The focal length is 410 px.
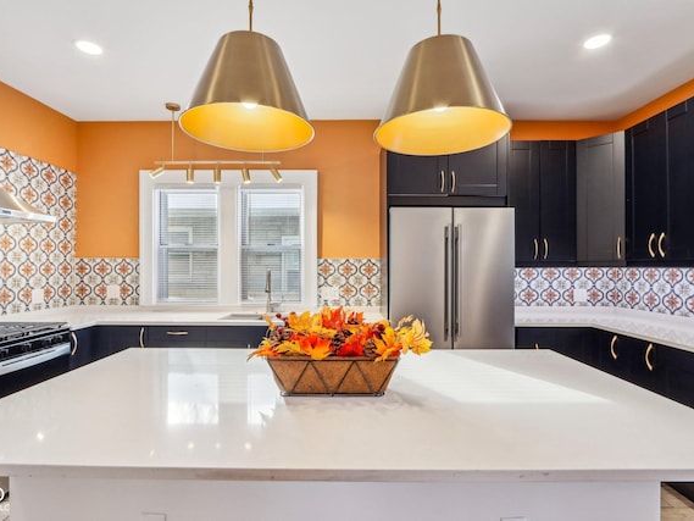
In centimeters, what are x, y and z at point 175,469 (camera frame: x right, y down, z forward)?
(-33, 40, 79)

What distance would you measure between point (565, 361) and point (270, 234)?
2.63 m

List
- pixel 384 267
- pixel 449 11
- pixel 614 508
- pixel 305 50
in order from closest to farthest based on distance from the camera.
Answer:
pixel 614 508, pixel 449 11, pixel 305 50, pixel 384 267

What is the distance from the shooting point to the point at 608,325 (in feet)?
9.62

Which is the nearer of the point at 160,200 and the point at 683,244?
the point at 683,244

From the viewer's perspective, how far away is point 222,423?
0.99 m

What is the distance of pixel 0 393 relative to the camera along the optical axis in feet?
6.95

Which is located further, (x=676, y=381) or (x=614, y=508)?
(x=676, y=381)

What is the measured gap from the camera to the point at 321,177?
3643mm

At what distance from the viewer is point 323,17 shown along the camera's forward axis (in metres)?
2.13

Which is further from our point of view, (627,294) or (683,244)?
(627,294)

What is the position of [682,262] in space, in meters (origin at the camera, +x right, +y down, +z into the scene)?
(2.10, 0.01, 2.57)

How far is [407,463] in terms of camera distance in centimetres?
80

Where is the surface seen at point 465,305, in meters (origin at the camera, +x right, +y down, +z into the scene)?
(0.88, 0.33, 3.02)

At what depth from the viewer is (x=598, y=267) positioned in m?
3.60

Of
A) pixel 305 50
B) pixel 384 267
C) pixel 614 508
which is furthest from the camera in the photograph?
pixel 384 267

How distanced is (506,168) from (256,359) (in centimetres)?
245

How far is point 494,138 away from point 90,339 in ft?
10.0

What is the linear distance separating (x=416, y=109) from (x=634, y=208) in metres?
2.77

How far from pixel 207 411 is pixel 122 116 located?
11.0 ft

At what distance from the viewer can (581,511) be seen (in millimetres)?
931

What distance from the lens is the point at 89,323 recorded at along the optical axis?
297 cm

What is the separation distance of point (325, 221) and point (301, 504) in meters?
2.86
